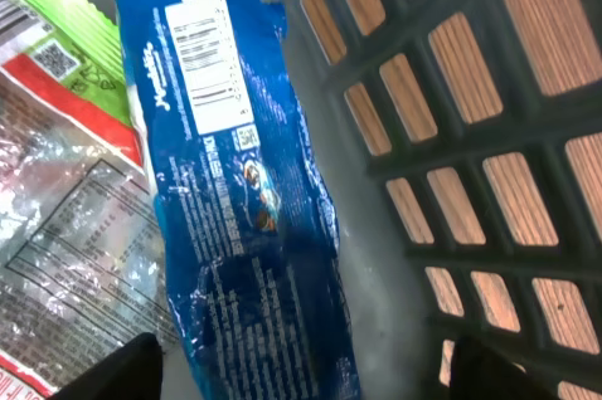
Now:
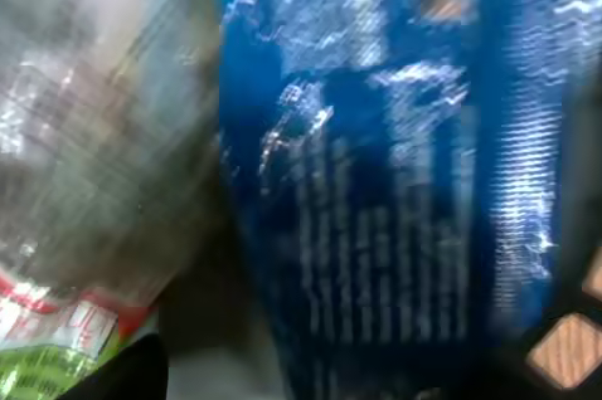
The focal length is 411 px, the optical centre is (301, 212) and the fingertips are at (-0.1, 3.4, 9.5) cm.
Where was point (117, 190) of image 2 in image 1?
[112, 331]
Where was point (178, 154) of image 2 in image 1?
[146, 307]
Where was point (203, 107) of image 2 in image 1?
[159, 281]
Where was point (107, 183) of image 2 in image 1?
[106, 326]
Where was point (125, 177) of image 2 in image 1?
[116, 323]
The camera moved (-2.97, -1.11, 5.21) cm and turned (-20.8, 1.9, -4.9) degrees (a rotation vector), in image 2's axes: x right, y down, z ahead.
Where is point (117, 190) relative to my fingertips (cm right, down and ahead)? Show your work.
Match in image 1: (112, 331)
Lens distortion: small
With the camera's turn undone = (112, 331) rotated by (20.8, -1.9, 4.9) degrees = (98, 163)
Disparity in y = 163 - 190 = -27 px
Pixels from centre = 163 - 212 = -49 px
Depth = (focal length * move down - pixels from centre * move ahead) / disparity = (411 * (-1.11) - (-49) * 5.21) / (-27) = (-456.21 - (-255.29)) / (-27) = -200.92 / (-27) = 7.4 cm
Right of the camera = (x - centre x) * depth / focal length = (117 - 301) * 7.4 / 411 = -3.3 cm
Down from the camera = (y - centre y) * depth / focal length = (190 - 212) * 7.4 / 411 = -0.4 cm
Offset = (right, down, depth) - fingertips = (-3.3, -0.4, 7.4) - (-0.1, 3.4, 9.5) = (-3.2, -3.8, -2.1) cm
If I closed now, would that point be between the fingertips? no
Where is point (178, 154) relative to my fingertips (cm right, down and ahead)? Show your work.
Match in image 1: (146, 307)
Lens distortion: small
With the camera's turn undone = (146, 307) rotated by (20.8, -1.9, 4.9) degrees = (131, 142)
Disparity in x = 131 - 178 = -47 px
Pixels from centre = 131 - 301 = -170 px
Depth = (focal length * move right - pixels from centre * move ahead) / disparity = (411 * (-2.97) - (-170) * 5.21) / (-47) = (-1220.67 - (-885.7)) / (-47) = -334.97 / (-47) = 7.1 cm
Right of the camera = (x - centre x) * depth / focal length = (178 - 301) * 7.1 / 411 = -2.1 cm
Down from the camera = (y - centre y) * depth / focal length = (154 - 212) * 7.1 / 411 = -1.0 cm
Offset = (right, down, depth) - fingertips = (-2.1, -1.0, 7.1) - (-0.1, 3.4, 9.5) = (-2.0, -4.4, -2.4) cm
If I closed now, would that point be between the fingertips? no
